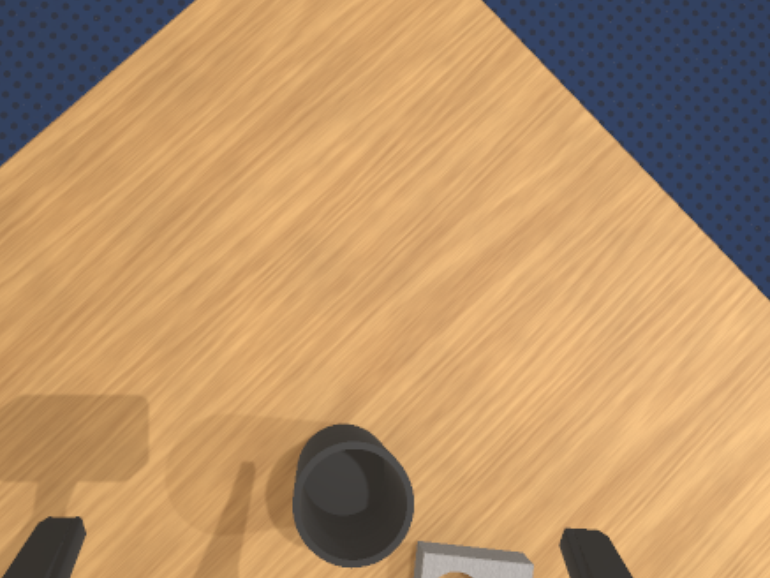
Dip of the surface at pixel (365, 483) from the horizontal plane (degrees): 0
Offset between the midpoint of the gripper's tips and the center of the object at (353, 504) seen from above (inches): 2.7
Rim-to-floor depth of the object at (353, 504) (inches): 2.3
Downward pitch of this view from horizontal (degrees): 81
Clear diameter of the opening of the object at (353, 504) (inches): 2.2
